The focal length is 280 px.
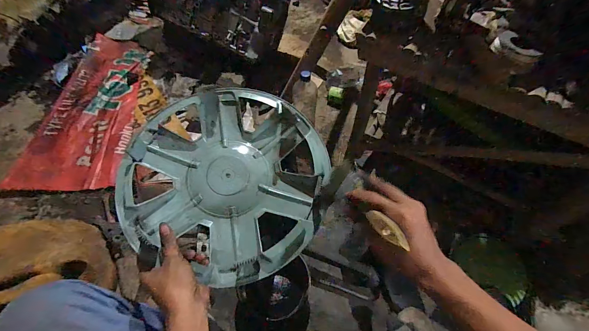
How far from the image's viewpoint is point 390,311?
74.9 centimetres

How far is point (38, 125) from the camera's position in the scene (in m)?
1.124

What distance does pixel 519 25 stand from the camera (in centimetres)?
55.5

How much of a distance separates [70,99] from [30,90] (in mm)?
183

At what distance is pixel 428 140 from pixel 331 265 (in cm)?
48.2

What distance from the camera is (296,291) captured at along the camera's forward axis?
0.786 metres

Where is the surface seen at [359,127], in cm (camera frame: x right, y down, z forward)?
(22.7, -13.4, 97.1)

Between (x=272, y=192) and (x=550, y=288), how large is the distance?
0.795 meters

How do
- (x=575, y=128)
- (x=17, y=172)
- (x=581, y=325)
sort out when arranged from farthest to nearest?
(x=17, y=172), (x=581, y=325), (x=575, y=128)

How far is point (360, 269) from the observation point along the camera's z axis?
0.814 metres

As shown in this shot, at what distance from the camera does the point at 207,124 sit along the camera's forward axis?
20.80 inches

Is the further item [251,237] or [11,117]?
[11,117]

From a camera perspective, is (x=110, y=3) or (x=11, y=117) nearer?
(x=11, y=117)

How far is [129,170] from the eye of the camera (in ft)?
1.488

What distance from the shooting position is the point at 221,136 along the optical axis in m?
0.522

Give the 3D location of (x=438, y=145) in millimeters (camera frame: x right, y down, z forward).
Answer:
(432, -61, 830)

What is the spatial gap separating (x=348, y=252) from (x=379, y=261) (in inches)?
3.53

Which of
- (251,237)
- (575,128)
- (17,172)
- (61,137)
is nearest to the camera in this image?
(251,237)

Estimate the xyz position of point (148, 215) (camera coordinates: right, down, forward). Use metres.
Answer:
(-0.237, 0.081, 0.449)

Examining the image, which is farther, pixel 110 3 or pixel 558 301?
pixel 110 3

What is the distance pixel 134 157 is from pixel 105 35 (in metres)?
1.328

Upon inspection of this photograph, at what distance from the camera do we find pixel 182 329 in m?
0.342

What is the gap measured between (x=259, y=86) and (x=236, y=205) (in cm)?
81.1
